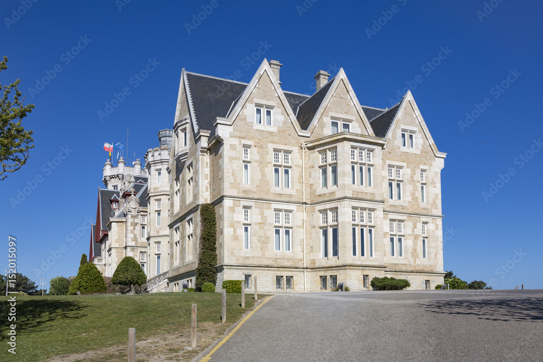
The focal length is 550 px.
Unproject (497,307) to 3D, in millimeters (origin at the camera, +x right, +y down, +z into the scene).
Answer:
(6897, 3858, 16844)

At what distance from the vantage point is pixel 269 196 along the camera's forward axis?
35781mm

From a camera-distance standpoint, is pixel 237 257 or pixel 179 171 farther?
pixel 179 171

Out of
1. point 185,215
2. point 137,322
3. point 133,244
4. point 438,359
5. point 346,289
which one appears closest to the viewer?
point 438,359

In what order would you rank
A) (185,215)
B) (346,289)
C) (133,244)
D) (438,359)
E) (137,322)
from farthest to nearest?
(133,244), (185,215), (346,289), (137,322), (438,359)

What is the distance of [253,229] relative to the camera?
115ft

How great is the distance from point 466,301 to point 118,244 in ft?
174

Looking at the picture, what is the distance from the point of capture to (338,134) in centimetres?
3572

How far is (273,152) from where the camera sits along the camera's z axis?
36.6m

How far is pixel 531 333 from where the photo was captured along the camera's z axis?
1263 centimetres

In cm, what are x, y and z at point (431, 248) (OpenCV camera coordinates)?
(1190, 503, 4097)

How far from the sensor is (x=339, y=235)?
3478 cm

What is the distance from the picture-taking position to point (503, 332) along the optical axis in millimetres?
12914

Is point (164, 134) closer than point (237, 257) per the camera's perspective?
No

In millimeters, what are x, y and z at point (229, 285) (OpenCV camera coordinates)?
(-2462, 6131, 32312)

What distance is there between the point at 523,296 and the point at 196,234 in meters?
22.0

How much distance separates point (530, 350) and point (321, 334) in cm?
511

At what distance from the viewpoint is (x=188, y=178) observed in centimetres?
4059

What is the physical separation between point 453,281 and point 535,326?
25905 mm

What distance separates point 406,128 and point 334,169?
9.06m

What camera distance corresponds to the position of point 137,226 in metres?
62.5

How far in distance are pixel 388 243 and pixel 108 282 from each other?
97.4 ft
